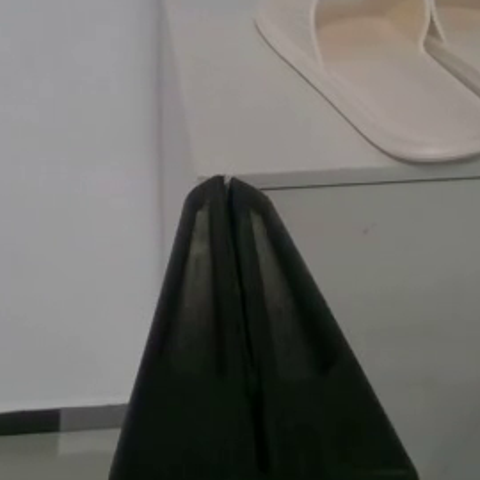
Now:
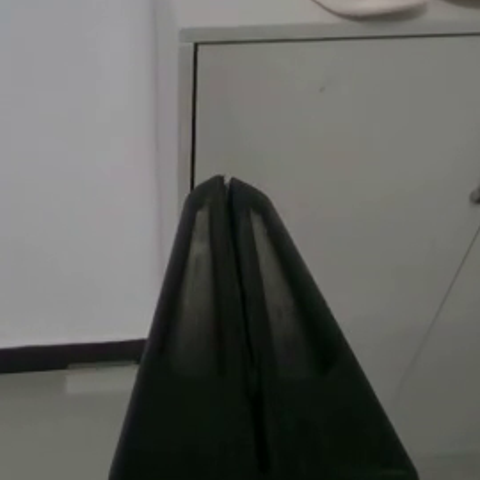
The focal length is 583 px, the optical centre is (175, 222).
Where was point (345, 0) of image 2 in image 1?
[401, 143]
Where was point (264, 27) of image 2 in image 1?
[300, 175]
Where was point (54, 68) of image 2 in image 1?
[47, 140]
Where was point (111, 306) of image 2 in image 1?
[109, 372]
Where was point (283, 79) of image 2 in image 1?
[320, 225]
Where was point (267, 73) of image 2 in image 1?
[301, 221]
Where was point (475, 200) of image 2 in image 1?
out of view
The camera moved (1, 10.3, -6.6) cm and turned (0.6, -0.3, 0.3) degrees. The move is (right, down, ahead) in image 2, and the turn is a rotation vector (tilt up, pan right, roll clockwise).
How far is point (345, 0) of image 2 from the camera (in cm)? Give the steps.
Same point in image 1: (401, 143)
Lens distortion: small
Corrected for the turn = (401, 143) rotated by (-0.6, 0.3, -0.3) degrees = (404, 148)
Parallax in y = 148 - 0 = 148 px
Pixels from centre = 148 - 222 = -74 px
Depth = (focal length * move down - pixels from centre * move ahead) / parallax = (583 * 10.3 - (-74) * (-6.6)) / 148 = (6004.9 - 488.4) / 148 = 5516.5 / 148 = 37.3 cm
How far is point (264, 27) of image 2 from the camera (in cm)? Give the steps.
Same point in image 1: (300, 175)
Lens distortion: small
Corrected for the turn = (300, 175) rotated by (-0.6, 0.3, -0.3) degrees = (303, 180)
Parallax in y = 180 - 27 = 153 px
Pixels from centre = 180 - 222 = -42 px
Depth = (focal length * move down - pixels from centre * move ahead) / parallax = (583 * 10.3 - (-42) * (-6.6)) / 153 = (6004.9 - 277.2) / 153 = 5727.7 / 153 = 37.4 cm
